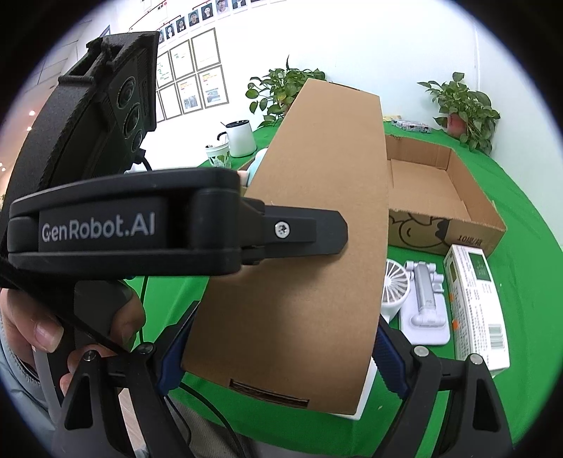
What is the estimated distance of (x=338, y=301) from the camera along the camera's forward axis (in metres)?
0.08

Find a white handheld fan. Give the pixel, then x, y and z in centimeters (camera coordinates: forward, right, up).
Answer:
(396, 285), at (18.2, 10.7, -4.0)

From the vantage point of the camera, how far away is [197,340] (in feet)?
0.26

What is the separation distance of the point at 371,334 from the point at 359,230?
0.05 metres

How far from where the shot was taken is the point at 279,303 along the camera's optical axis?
0.278ft

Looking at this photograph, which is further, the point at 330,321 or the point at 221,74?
the point at 221,74

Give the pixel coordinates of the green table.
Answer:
(528, 247)

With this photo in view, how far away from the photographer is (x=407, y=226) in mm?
254

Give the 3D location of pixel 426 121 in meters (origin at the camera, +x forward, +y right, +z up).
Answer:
(0.903, 0.831, 0.712)

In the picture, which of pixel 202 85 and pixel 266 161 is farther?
pixel 202 85

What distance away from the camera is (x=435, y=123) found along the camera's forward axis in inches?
34.78

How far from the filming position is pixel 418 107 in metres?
0.87

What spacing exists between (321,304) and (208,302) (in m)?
0.05

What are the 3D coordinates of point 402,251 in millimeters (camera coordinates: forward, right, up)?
(284, 176, -11)

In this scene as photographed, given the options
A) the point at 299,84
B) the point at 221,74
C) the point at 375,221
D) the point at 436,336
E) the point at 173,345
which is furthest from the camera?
the point at 221,74

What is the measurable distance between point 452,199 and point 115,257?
51.2 cm

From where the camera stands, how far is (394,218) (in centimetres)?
25.4

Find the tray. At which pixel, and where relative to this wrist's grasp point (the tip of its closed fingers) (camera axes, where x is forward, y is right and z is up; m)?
(457, 197), offset (0.226, 0.386, 0.138)

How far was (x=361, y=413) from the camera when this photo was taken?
144 millimetres

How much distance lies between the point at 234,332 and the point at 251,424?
150mm

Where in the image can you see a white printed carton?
[477,303]

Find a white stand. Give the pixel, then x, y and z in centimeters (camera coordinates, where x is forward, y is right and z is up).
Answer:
(428, 303), at (19.3, 15.9, -6.6)
